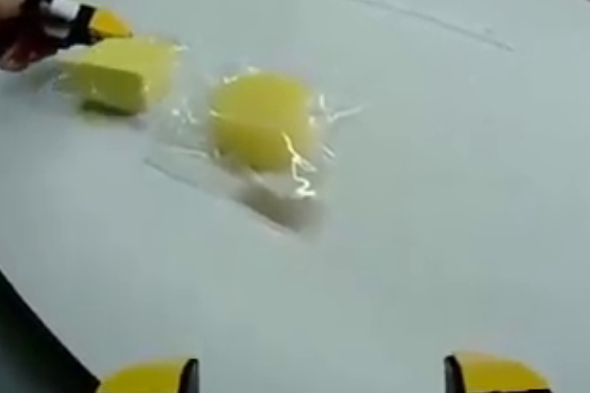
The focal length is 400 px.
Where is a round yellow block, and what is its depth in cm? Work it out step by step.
Location: (264, 130)
Opposite edges: (213, 121), (312, 121)
Apparent size = 312 - 213 = 99 px
Real size ≈ 7.4 cm
Distance from the camera = focal length · real size / apparent size = 400 · 7.4 / 99 = 29.9 cm
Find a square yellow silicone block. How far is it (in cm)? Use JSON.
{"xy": [120, 76], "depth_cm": 31.8}
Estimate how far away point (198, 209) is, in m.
0.271
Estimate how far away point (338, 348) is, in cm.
20.9
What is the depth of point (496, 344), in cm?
21.1
